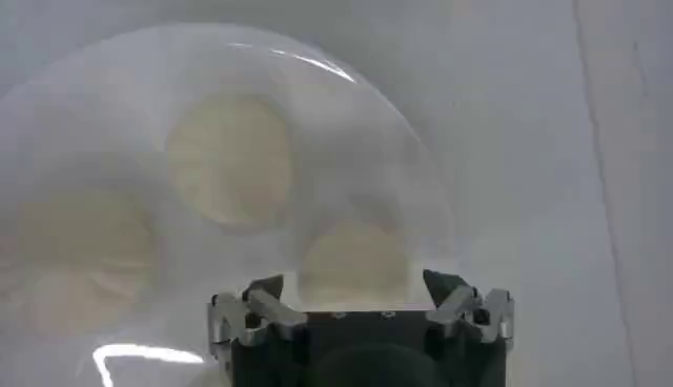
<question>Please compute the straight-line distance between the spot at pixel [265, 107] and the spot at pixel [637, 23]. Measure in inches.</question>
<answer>15.1 in</answer>
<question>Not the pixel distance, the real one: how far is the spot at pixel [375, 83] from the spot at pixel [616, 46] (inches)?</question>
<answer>10.2 in</answer>
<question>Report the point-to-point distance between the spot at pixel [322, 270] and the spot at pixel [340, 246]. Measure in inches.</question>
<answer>0.9 in</answer>
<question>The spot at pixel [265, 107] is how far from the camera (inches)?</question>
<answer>9.3 in</answer>
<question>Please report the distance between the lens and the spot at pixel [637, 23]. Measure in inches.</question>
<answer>13.5 in</answer>
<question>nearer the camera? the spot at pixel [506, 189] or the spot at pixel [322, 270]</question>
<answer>the spot at pixel [322, 270]</answer>
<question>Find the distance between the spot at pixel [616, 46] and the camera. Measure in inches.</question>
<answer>13.1 in</answer>
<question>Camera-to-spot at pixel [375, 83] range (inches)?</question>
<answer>10.6 in</answer>
